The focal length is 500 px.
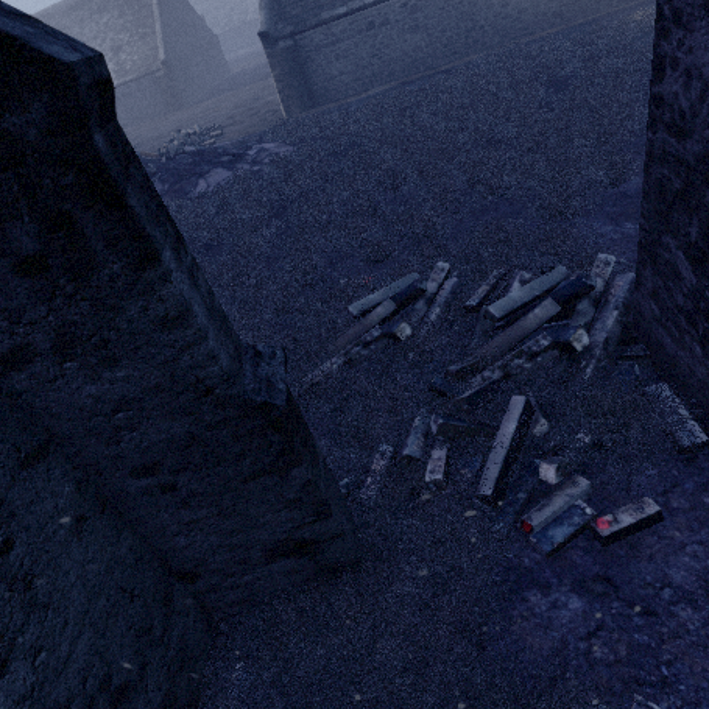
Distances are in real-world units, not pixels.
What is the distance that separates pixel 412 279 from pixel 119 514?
535cm

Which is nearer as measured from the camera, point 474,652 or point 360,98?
point 474,652

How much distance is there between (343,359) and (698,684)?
13.9 feet

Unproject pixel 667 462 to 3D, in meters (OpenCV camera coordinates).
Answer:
(2.68, 0.94, 4.48)

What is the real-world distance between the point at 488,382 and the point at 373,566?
7.11 ft

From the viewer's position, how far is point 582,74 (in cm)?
1337

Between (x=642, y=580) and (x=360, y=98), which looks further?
(x=360, y=98)

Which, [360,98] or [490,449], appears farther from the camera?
[360,98]

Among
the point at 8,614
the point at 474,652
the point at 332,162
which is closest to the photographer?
the point at 8,614

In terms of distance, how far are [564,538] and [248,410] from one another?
111 inches

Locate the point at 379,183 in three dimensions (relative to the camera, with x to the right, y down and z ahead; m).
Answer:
(0.53, -3.88, 11.54)

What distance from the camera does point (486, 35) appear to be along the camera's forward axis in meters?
20.3

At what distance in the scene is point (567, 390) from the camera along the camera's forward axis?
5.19 meters

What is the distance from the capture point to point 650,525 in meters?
4.05

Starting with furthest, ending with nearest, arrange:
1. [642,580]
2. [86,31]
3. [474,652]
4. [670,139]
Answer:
[86,31] → [670,139] → [642,580] → [474,652]

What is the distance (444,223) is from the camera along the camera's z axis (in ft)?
29.2

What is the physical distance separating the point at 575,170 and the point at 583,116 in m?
2.68

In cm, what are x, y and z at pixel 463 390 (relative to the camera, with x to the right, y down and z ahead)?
(107, 37, 506)

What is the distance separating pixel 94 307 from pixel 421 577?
3019 millimetres

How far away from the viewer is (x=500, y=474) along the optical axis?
4405 mm

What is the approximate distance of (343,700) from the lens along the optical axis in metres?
3.28

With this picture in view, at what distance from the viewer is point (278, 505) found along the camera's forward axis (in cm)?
336

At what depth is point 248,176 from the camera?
14.5 meters
